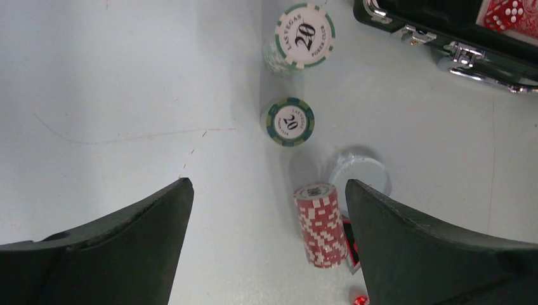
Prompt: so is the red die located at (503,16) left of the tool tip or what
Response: no

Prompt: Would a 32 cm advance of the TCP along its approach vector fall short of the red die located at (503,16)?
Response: no

